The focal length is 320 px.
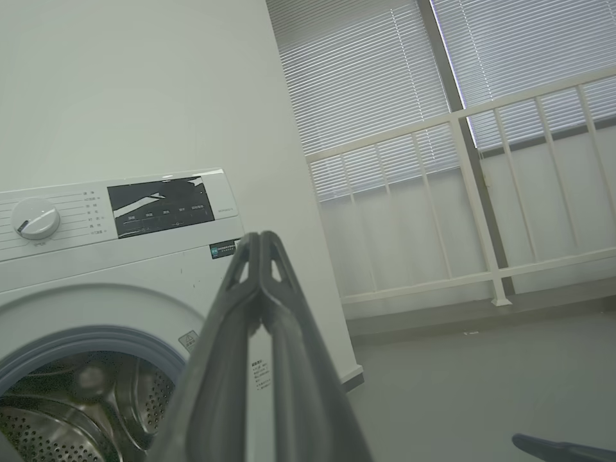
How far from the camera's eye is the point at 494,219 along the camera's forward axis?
1.851 metres

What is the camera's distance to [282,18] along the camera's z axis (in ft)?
6.388

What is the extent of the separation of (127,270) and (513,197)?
6.440ft

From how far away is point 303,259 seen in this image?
1.320m

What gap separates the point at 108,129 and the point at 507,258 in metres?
2.015

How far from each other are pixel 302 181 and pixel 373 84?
0.953m

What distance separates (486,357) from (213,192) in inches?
55.69

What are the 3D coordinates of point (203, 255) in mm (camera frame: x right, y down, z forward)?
(-169, 39, 493)

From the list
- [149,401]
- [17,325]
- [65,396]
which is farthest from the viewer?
[149,401]

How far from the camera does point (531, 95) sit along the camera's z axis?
1.749 meters

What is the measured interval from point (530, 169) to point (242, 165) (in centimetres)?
156.1

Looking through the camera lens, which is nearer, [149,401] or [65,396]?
[65,396]

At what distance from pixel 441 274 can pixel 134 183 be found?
183.4cm

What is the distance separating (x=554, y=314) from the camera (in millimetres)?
1672

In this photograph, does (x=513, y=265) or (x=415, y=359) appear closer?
(x=415, y=359)

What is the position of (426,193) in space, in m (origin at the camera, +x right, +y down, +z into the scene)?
(0.676, -0.218, 1.909)

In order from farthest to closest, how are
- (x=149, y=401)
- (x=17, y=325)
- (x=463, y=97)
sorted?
(x=463, y=97), (x=149, y=401), (x=17, y=325)

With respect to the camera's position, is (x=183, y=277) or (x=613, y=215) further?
(x=613, y=215)

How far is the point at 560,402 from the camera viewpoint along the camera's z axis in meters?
1.056

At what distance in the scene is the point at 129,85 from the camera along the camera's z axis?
0.970 meters

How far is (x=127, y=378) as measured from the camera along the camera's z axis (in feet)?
2.450

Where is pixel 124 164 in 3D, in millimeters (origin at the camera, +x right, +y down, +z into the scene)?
(-586, -213, 933)

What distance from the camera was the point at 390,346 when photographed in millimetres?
1709
